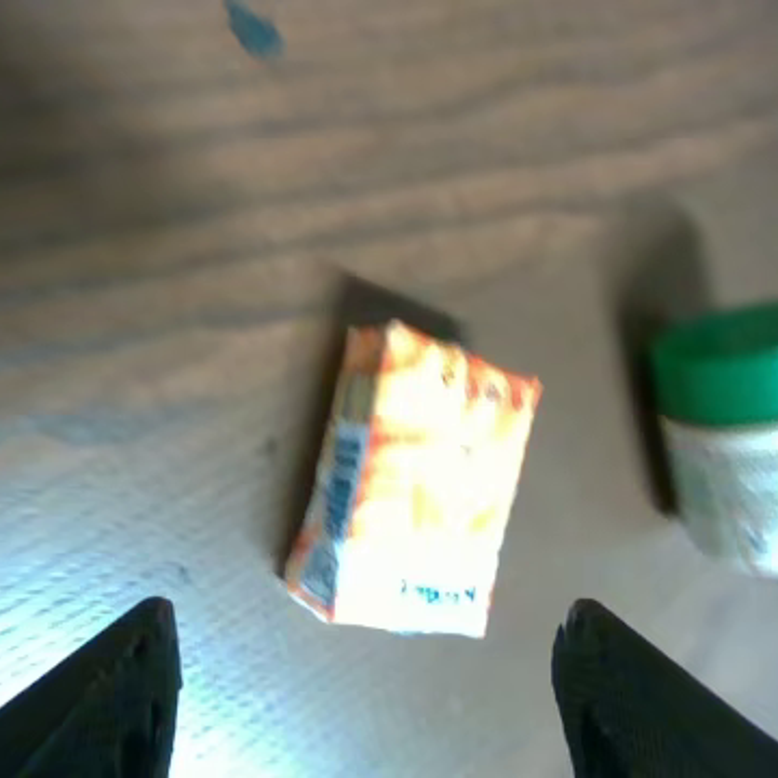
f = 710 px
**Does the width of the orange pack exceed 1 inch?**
yes

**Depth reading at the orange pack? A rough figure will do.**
7 inches

